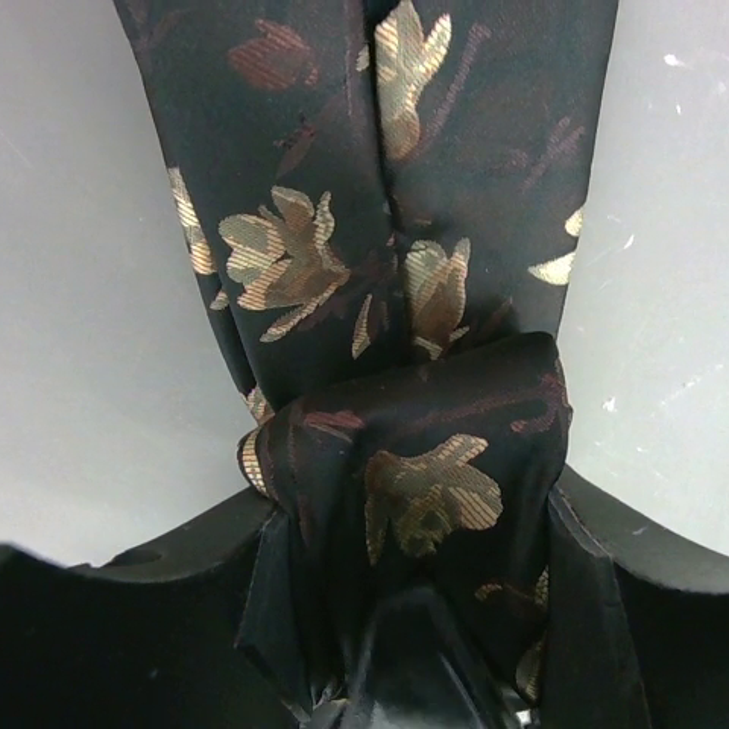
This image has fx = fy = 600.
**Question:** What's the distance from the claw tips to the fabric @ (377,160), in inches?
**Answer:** 3.0 in.

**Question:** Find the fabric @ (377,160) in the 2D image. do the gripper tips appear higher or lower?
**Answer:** Lower.

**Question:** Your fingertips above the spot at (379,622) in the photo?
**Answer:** Yes.

